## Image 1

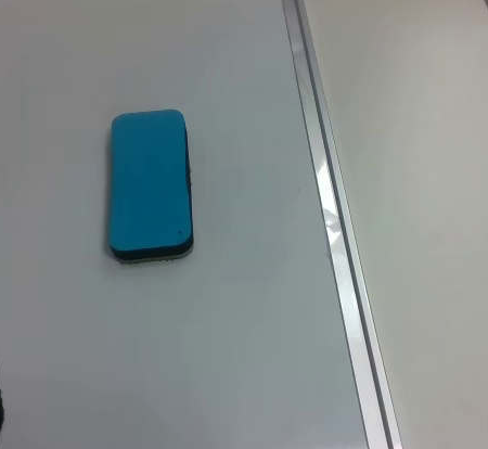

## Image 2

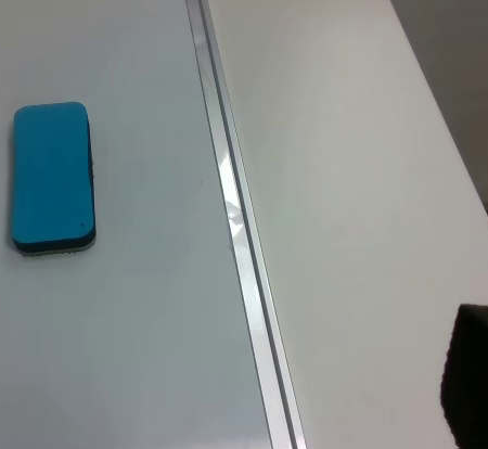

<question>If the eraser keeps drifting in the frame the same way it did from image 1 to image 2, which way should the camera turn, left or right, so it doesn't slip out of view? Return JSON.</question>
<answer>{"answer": "left"}</answer>
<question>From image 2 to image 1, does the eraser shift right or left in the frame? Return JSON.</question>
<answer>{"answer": "right"}</answer>
